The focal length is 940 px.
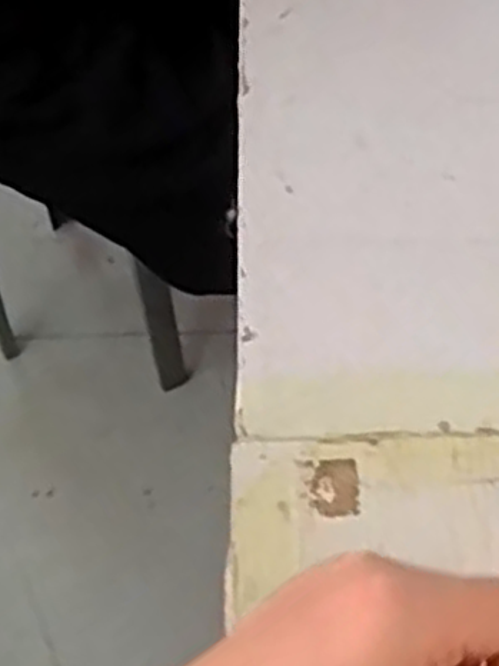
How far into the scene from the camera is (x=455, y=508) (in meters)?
0.41

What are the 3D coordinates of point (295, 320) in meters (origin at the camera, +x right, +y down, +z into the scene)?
(0.023, -0.007, 0.471)

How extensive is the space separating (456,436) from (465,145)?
7.50 inches

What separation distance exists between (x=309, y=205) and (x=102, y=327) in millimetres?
943

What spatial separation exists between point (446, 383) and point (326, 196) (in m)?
0.14

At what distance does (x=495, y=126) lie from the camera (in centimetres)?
54.0

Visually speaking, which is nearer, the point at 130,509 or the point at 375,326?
the point at 375,326

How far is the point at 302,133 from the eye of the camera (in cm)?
54.3

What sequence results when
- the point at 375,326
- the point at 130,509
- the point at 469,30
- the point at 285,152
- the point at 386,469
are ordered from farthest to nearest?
the point at 130,509 > the point at 469,30 > the point at 285,152 > the point at 375,326 > the point at 386,469

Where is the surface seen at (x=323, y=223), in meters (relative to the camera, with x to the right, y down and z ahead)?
(0.041, -0.060, 0.508)

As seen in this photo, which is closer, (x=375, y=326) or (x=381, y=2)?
(x=375, y=326)

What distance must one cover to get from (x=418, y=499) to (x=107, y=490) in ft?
2.96

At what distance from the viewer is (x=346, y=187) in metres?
0.52

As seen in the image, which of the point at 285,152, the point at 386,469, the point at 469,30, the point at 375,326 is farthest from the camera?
the point at 469,30

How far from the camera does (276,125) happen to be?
0.55 metres

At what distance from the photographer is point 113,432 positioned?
50.81 inches

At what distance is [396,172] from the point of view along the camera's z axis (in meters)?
0.52

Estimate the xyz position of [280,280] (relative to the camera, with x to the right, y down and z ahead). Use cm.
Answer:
(1.7, -2.7, 48.5)

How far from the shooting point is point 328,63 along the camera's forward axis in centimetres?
57.8

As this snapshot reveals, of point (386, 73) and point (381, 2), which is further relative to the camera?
point (381, 2)

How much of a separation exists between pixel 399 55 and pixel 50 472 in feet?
2.79

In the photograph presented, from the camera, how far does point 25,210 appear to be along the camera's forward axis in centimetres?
150.1

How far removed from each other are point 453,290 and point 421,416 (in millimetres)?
78
